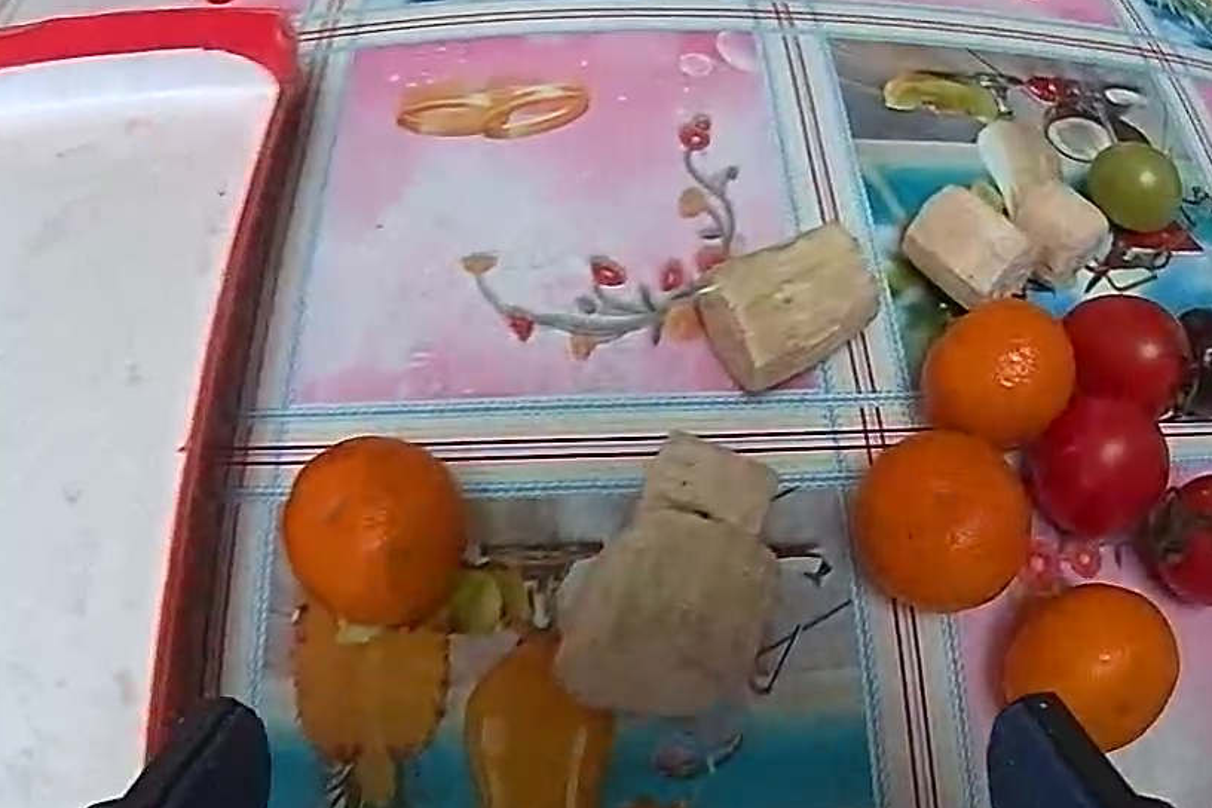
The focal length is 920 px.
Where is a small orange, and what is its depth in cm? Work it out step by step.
Position in the image: (939, 505)
Edge pixels: (941, 429), (941, 611)
Size in the image = 611 - 429 = 182 px
Actual size: about 3.5 cm
Distance = focal length * actual size / size in the image = 920 * 3.5 / 182 = 17.7 cm
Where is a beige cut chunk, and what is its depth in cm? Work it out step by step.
Position in the image: (774, 311)
Edge pixels: (762, 250), (819, 363)
Size in the image = sqrt((819 - 762)^2 + (363 - 250)^2) = 127 px
Actual size: about 2.7 cm
Distance = focal length * actual size / size in the image = 920 * 2.7 / 127 = 19.6 cm
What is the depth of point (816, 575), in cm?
18.7
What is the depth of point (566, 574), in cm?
18.6
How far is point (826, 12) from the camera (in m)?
0.268
